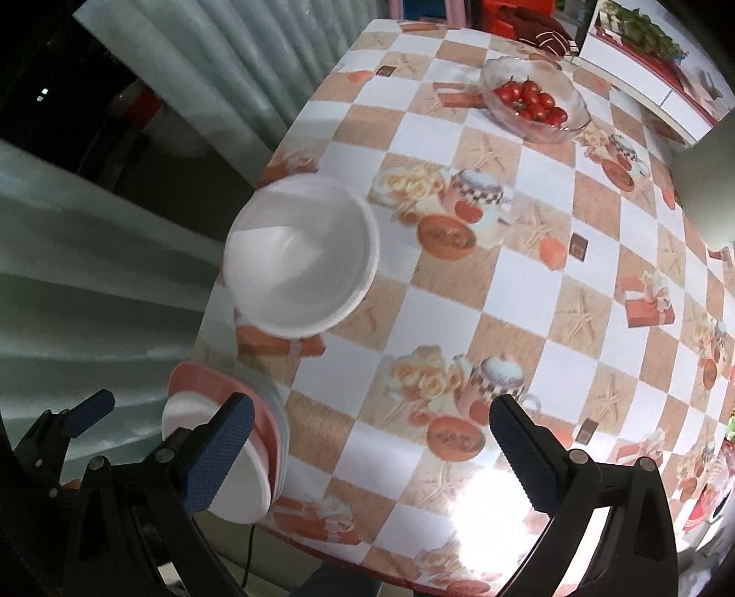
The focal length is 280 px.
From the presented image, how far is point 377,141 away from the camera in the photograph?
268 mm

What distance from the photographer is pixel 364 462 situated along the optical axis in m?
0.232

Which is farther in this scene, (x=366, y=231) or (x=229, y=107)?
(x=229, y=107)

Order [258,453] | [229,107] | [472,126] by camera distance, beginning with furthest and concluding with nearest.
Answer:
[229,107] > [472,126] > [258,453]

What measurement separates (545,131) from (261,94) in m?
0.766

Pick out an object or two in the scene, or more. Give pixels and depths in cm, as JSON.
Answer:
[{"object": "worktop", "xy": [460, 285], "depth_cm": 23.8}]

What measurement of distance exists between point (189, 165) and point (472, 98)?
2.105 ft

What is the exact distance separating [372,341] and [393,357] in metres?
0.023

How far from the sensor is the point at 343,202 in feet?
0.694

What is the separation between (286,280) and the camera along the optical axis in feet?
0.823

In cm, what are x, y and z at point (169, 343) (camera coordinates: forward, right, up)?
(62.4, -54.2, -9.4)

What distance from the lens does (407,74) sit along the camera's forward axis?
274 millimetres

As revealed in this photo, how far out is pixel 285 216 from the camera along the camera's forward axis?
0.231 metres

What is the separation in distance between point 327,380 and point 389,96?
0.330 metres

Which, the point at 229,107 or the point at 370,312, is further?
the point at 229,107

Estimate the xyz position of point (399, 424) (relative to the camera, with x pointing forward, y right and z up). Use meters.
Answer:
(0.232, 0.026, -0.101)

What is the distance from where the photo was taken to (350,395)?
0.795 feet

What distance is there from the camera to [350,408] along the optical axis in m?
0.241
